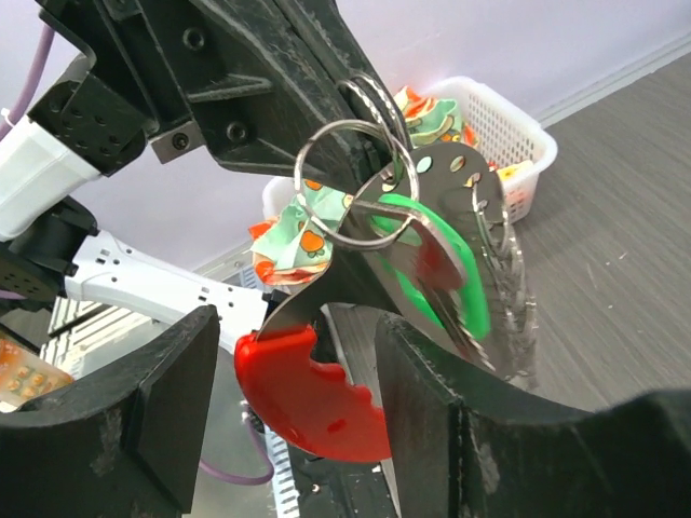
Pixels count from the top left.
Q1. How far away from the viewer does the spot at pixel column 601, row 401 sit?
A1. 0.457 m

Q2. what depth is the spot at pixel column 117, row 242 at
A2. 0.449 m

Q3. How far from the spot at pixel column 130, row 116 is the spot at pixel column 428, row 395?
A3. 0.218 m

Q4. Depth to the spot at pixel column 204, row 375, please.
A4. 0.127 m

Q5. Distance of the spot at pixel column 54, row 48 from the lens?
A5. 0.506 m

Q6. Tell me if the spot at pixel column 428, row 395 is nearer to the camera than 0.16 m. Yes or no?
A6. yes

Q7. Now determine: the spot at pixel column 347, row 63 or the spot at pixel column 130, row 116, which is farther from the camera?
A7. the spot at pixel column 130, row 116

Q8. Any idea how far the spot at pixel column 204, row 375 is from the spot at pixel column 601, row 401?
A8. 0.444 m

